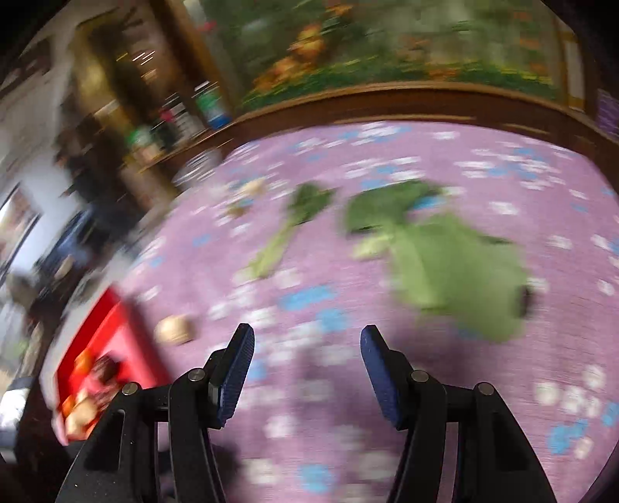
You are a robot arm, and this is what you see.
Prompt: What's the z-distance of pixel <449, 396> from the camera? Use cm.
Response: approx. 6.3 centimeters

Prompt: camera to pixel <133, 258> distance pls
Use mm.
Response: approx. 1758 millimeters

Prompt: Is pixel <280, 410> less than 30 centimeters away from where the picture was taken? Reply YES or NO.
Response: YES

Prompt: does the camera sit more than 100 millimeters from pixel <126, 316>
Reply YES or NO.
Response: YES

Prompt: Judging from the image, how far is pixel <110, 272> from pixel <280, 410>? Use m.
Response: approx. 3.315 meters

